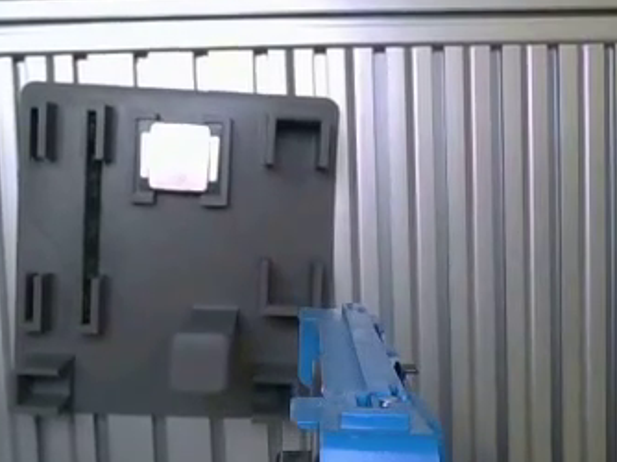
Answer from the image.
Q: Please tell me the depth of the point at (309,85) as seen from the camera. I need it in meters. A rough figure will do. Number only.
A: 0.49
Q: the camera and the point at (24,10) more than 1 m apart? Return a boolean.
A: false
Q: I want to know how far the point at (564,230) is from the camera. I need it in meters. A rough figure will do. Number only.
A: 0.50
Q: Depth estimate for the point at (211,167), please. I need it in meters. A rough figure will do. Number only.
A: 0.47
